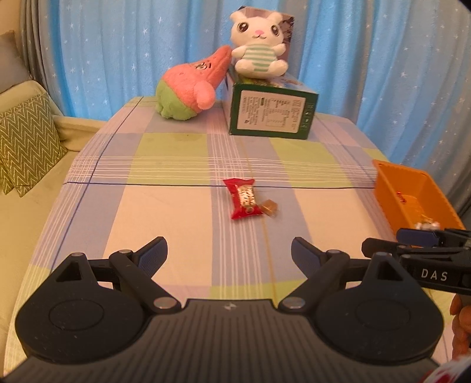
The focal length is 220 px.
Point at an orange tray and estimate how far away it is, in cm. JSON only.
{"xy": [411, 180], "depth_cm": 39.7}
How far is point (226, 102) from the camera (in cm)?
56.2
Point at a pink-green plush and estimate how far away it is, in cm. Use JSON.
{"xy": [185, 91], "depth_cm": 48.4}
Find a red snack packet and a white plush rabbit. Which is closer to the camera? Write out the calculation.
Red snack packet: pixel (241, 189), depth: about 32.6 cm
White plush rabbit: pixel (257, 37), depth: about 40.7 cm
Comparison: 32.6 < 40.7
Answer: red snack packet
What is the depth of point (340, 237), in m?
0.32
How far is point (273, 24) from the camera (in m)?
0.40
